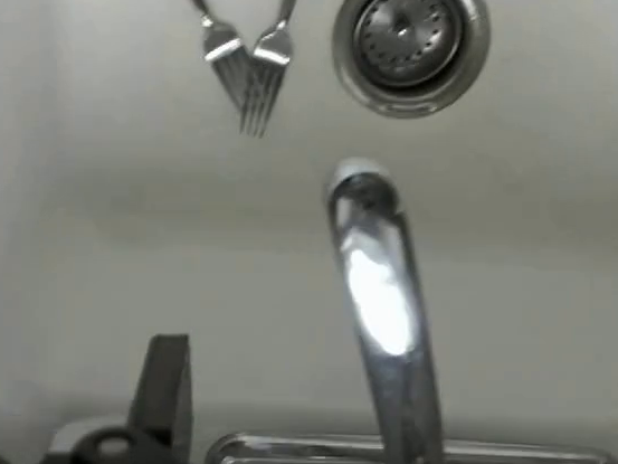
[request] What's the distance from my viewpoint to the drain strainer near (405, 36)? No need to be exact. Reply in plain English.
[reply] From the lens, the drain strainer near (405, 36) is about 62 cm away.
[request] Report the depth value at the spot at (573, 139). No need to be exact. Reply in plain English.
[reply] The spot at (573, 139) lies at roughly 64 cm from the camera.
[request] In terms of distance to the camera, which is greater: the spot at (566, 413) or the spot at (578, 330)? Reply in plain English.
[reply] Checking the spot at (566, 413) against the spot at (578, 330), the farther from the camera turns out to be the spot at (578, 330).
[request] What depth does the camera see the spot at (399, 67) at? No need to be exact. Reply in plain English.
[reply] Measured from the camera, the spot at (399, 67) is 63 cm away.
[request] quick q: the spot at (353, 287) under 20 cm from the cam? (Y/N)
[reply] N
